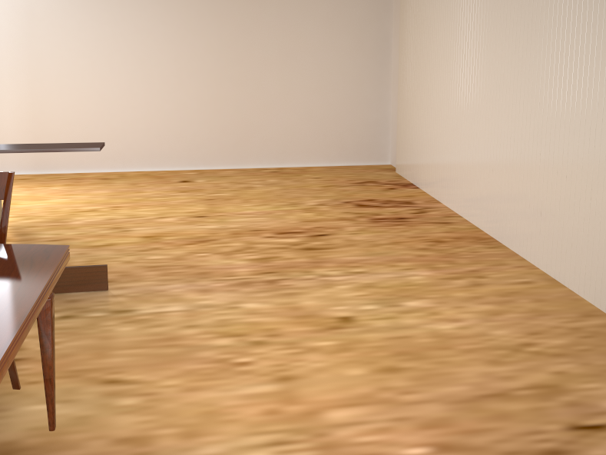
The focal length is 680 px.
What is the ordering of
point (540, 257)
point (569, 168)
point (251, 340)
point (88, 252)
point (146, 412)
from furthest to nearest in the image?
point (88, 252) → point (540, 257) → point (569, 168) → point (251, 340) → point (146, 412)

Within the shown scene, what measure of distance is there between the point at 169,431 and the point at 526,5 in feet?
10.5

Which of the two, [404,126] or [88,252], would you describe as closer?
[88,252]

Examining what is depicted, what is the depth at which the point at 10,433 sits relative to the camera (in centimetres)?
254

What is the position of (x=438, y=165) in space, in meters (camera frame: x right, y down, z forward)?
(1.17, -0.53, 5.80)

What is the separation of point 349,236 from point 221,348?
188 centimetres

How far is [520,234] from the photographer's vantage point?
4.39 metres

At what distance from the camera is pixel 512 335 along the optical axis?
3268 millimetres

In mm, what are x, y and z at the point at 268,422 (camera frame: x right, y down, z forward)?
(-124, 704, 2583)

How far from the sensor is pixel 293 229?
5011 millimetres

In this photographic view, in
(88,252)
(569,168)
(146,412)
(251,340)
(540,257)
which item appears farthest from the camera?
(88,252)

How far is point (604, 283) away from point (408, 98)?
3.44 meters

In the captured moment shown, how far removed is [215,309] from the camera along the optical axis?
359cm

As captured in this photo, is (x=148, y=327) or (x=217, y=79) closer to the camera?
(x=148, y=327)

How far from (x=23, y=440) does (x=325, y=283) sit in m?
1.86

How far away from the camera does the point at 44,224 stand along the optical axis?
16.9 feet

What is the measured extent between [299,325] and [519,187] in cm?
186

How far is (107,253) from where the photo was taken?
448 cm

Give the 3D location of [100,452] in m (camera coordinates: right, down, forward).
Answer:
(-0.68, 0.75, 2.42)

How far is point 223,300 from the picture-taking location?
371 centimetres

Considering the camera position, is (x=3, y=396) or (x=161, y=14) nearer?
(x=3, y=396)

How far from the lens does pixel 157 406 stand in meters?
2.69

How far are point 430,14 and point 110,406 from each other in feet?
14.4
